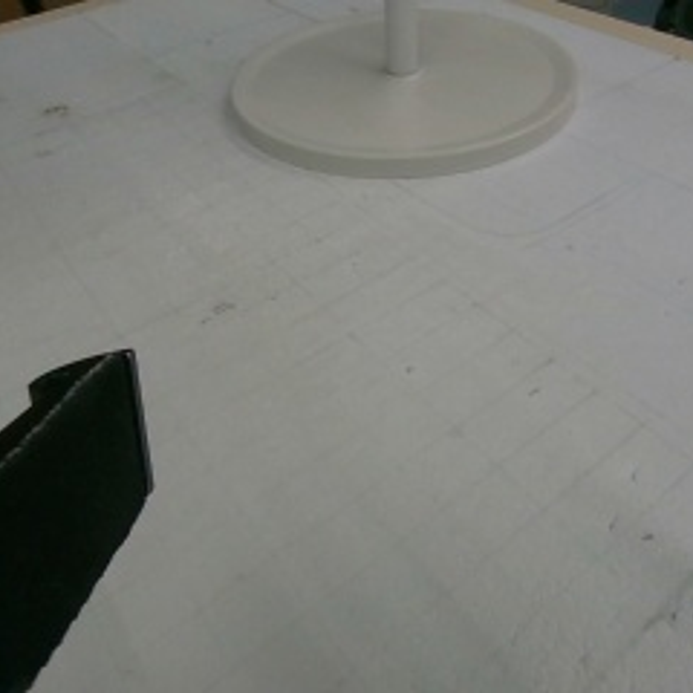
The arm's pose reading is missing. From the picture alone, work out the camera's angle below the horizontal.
Approx. 46°.
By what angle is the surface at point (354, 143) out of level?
Approx. 1°.
